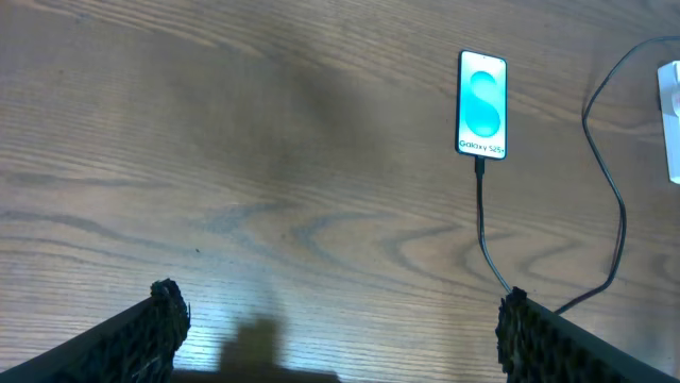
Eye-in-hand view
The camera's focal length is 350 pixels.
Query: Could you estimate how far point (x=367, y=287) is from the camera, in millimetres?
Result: 418 millimetres.
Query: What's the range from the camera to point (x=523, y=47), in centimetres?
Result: 54.0 centimetres.
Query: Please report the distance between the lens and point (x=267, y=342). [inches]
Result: 15.1 inches.
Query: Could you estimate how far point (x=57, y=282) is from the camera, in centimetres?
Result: 35.0 centimetres.
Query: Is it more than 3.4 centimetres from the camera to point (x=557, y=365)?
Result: Yes.
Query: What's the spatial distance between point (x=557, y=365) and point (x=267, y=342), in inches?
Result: 14.2 inches.
